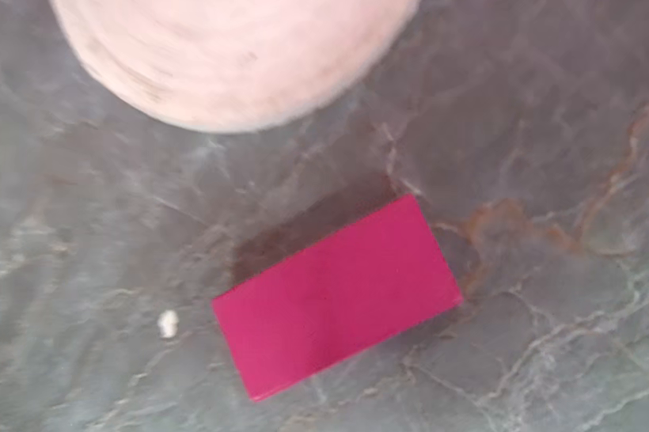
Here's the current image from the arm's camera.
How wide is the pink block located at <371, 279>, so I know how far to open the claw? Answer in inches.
1.1
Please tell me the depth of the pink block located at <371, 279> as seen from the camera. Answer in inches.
5.3
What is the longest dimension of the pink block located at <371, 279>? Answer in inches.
2.3
